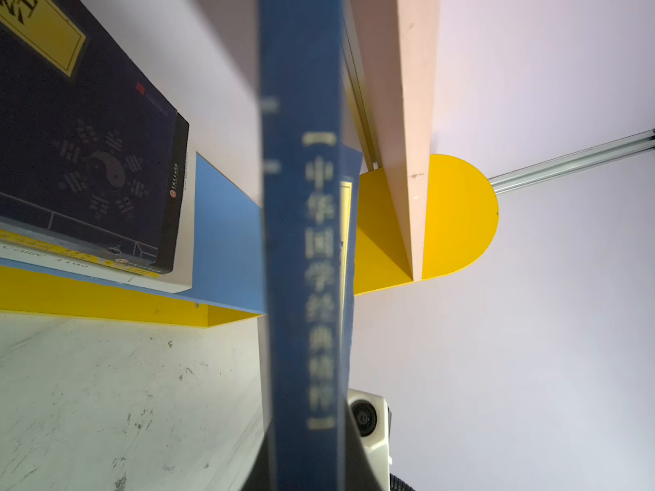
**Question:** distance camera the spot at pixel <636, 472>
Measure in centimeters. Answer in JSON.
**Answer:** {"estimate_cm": 50.6}

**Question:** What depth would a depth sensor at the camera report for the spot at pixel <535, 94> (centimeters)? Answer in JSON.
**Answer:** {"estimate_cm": 45.9}

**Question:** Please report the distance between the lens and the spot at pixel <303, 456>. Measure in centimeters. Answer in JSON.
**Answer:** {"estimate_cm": 5.1}

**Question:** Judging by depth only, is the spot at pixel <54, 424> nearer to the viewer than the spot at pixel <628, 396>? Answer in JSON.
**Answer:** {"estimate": true}

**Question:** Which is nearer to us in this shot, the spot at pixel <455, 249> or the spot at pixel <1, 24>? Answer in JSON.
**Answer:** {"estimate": "spot at pixel <1, 24>"}

